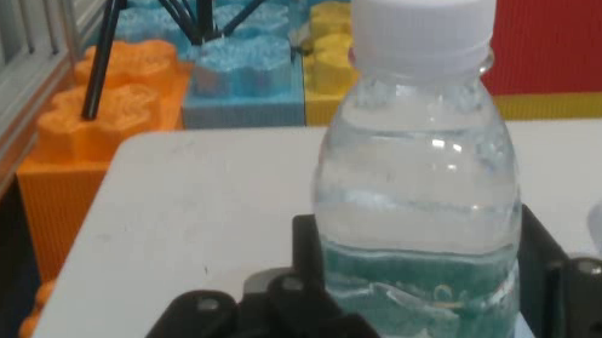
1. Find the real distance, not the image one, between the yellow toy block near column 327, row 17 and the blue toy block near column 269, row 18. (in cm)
8 cm.
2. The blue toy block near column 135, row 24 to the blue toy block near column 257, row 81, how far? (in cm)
24 cm.
